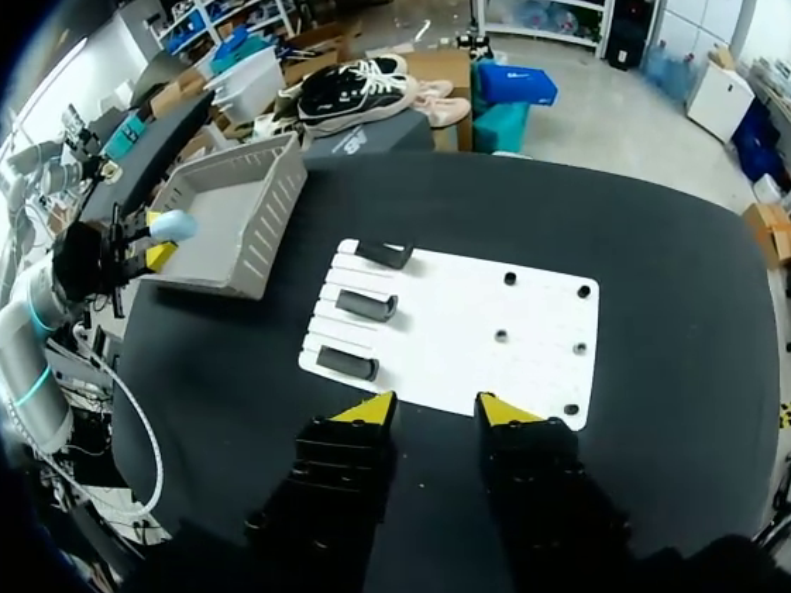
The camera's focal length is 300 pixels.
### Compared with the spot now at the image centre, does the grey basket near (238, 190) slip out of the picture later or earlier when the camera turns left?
Later

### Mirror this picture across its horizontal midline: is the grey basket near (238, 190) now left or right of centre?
Left

